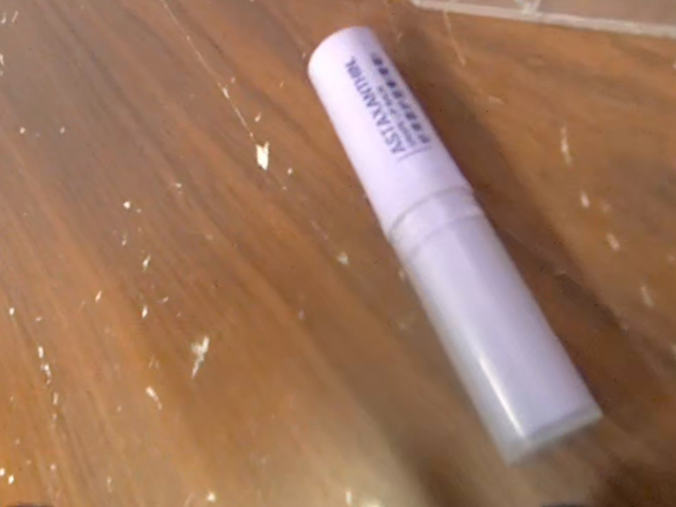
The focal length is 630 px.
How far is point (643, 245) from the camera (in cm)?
10.7
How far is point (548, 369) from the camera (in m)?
0.100
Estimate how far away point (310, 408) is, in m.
0.142
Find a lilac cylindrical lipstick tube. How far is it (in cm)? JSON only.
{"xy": [510, 358], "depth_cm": 10.2}
